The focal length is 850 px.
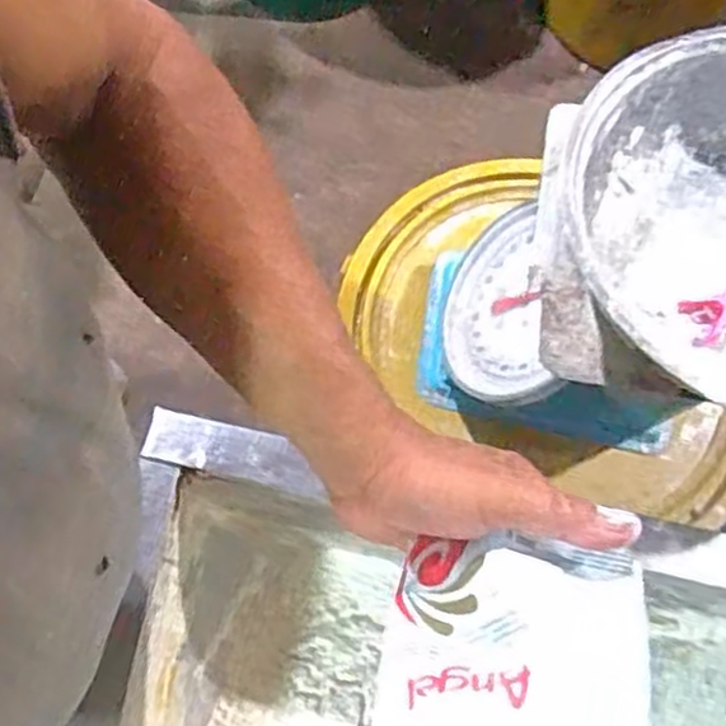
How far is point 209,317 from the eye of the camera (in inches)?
16.17

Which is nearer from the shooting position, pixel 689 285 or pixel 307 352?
pixel 307 352

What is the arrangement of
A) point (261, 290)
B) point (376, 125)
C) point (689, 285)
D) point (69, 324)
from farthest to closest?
1. point (376, 125)
2. point (689, 285)
3. point (261, 290)
4. point (69, 324)

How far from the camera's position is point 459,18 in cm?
178.9

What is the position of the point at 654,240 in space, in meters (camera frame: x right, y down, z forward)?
(0.222, -0.099, 0.703)

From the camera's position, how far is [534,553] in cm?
41.7

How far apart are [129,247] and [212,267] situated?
0.153 ft

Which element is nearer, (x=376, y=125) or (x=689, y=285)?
(x=689, y=285)

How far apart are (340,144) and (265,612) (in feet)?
3.34

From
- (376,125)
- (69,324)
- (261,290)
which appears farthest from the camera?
(376,125)

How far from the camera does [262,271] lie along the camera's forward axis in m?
0.40

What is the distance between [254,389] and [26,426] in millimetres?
150

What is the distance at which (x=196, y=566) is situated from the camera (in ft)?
2.43

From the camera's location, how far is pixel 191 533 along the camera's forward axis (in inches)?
28.47

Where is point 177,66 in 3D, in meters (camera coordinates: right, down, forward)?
(-0.085, -0.135, 0.367)

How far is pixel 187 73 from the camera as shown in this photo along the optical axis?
370 mm

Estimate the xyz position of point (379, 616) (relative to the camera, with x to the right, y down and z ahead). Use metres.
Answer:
(0.009, 0.241, 0.863)

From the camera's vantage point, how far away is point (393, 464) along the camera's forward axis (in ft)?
1.38

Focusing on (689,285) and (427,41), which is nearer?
(689,285)

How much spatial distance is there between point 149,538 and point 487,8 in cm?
156.0

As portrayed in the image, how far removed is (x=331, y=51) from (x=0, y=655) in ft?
5.32

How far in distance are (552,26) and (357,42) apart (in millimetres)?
401

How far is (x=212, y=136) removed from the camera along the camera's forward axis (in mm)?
378
